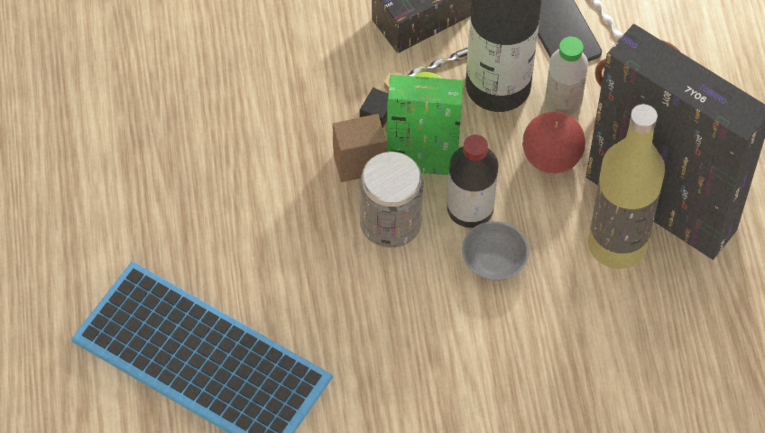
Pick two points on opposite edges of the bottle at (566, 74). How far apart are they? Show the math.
Actual span ≈ 4.8 cm
Endpoints: (549, 72), (585, 78)
Apparent span = √((585 − 549)² + (78 − 72)²) = 36 px
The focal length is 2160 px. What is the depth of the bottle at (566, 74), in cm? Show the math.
Depth = focal length × actual span / apparent span = 2160 × 4.8 / 36 = 288.0 cm
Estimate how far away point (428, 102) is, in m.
2.67
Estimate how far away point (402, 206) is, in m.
2.68
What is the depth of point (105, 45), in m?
2.92
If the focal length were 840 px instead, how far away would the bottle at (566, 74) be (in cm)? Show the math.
Depth = focal length × actual span / apparent span = 840 × 4.8 / 36 = 112.0 cm
